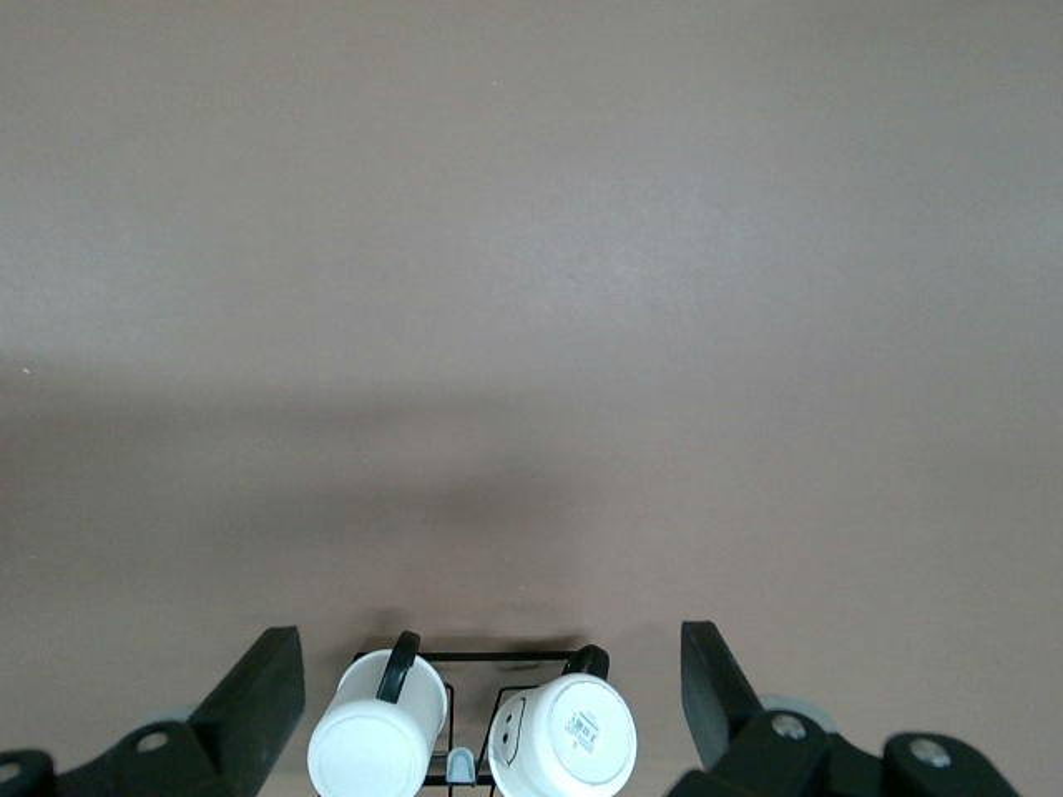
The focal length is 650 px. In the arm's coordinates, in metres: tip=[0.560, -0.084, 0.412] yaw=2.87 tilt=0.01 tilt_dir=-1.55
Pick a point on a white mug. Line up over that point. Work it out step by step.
White mug: at (377, 729)
Spot straight below the gripper: (520, 416)
Error right in the picture ≈ -0.100 m
Error up in the picture ≈ -0.197 m
Picture right, in the arm's axes = (cos(yaw), sin(yaw)) = (cos(2.87), sin(2.87)) = (-0.963, 0.268)
Picture up, in the arm's axes = (-sin(yaw), cos(yaw)) = (-0.268, -0.963)
Move = error right × picture right + error up × picture up = -0.100 × (-0.963, 0.268) + (-0.197) × (-0.268, -0.963) = (0.149, 0.163) m
Target = tip + move = (0.560, -0.084) + (0.149, 0.163) = (0.709, 0.079) m
Length of the move = √(0.149² + 0.163²) = 0.221 m
Lined up to begin with (within 0.02 m)? 0.221 ≥ 0.02, so no
